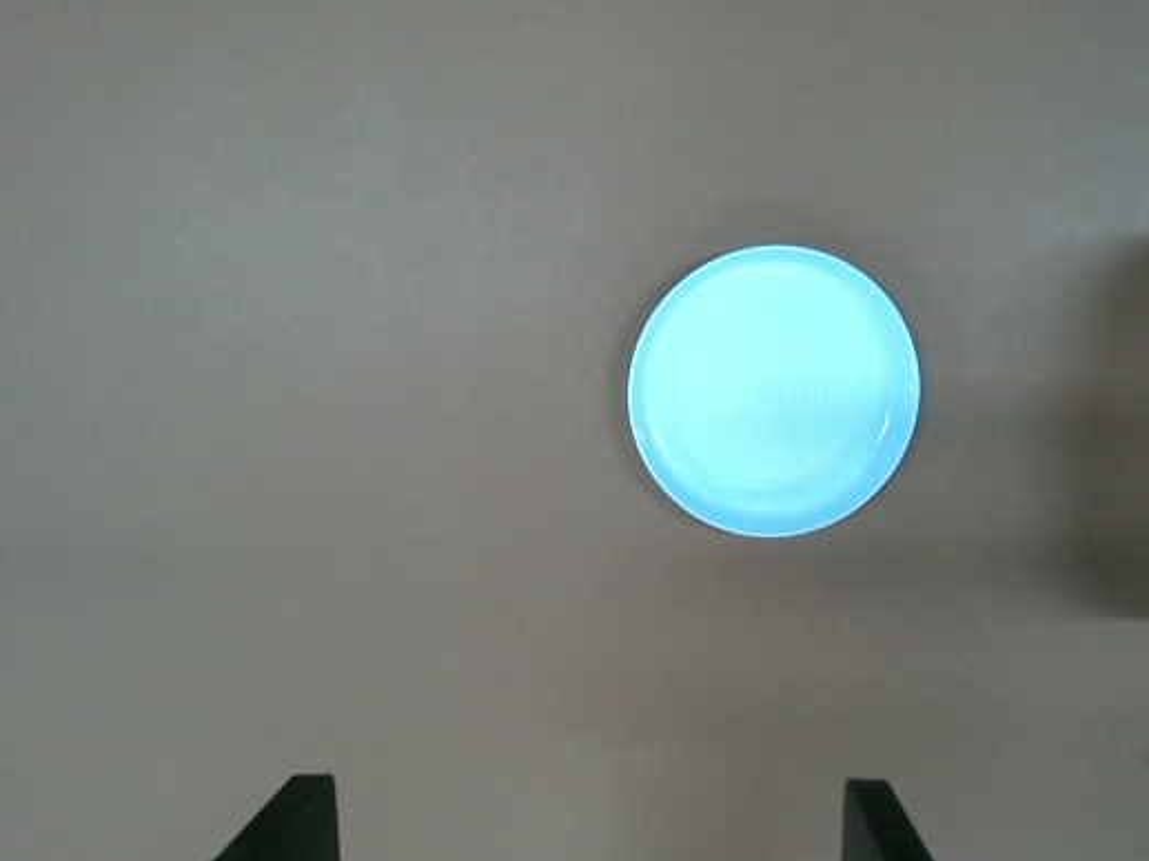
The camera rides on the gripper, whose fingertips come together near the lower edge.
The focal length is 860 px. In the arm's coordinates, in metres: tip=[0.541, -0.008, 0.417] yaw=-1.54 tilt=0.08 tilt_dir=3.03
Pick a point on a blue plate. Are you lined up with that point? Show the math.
Blue plate: at (773, 391)
Spot straight below the gripper: (635, 489)
Error right in the image ≈ 0.092 m
Error up in the image ≈ 0.063 m
Image right, in the arm's axes = (cos(yaw), sin(yaw)) = (cos(-1.54), sin(-1.54)) = (0.031, -1.000)
Image up, in the arm's axes = (-sin(yaw), cos(yaw)) = (1.000, 0.031)
Move = error right × image right + error up × image up = 0.092 × (0.031, -1.000) + 0.063 × (1.000, 0.031) = (0.066, -0.090) m
Goal = tip + move = (0.541, -0.008) + (0.066, -0.090) = (0.607, -0.098) m
Distance to move = √(0.066² + (-0.090)²) = 0.112 m
Lined up (within 0.02 m)? 0.112 ≥ 0.02, so no
